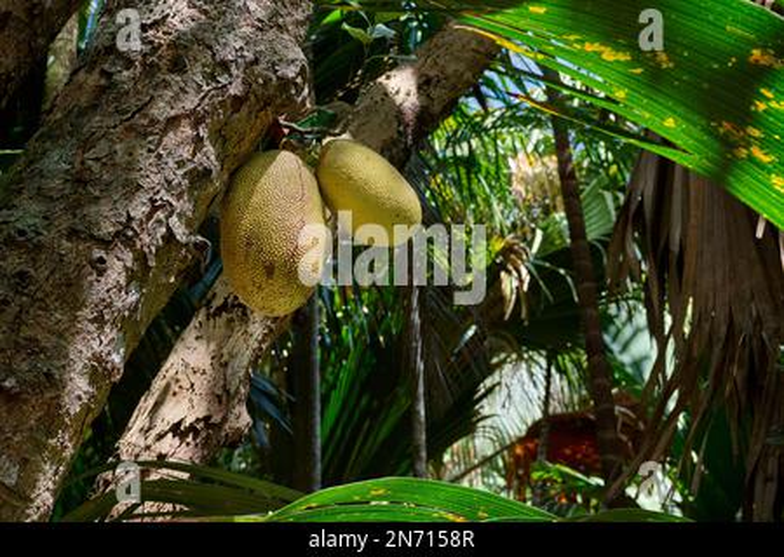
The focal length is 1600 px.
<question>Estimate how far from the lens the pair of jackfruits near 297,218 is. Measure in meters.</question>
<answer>Approximately 4.056 m.</answer>
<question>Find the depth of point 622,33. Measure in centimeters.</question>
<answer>Estimated at 314.1 cm.</answer>
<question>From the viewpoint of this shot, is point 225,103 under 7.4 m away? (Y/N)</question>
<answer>Y.</answer>
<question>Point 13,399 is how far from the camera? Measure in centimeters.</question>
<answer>I'd say 307.3 cm.</answer>
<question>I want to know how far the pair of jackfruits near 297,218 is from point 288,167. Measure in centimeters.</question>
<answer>Straight line: 13.0 cm.</answer>
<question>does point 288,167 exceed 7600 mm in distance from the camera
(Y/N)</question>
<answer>N.</answer>
